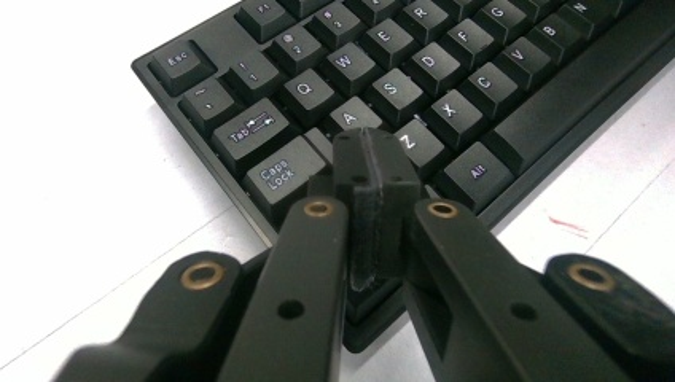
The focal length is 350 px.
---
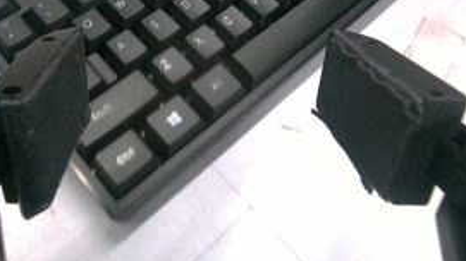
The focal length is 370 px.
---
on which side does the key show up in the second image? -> left
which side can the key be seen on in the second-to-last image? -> left
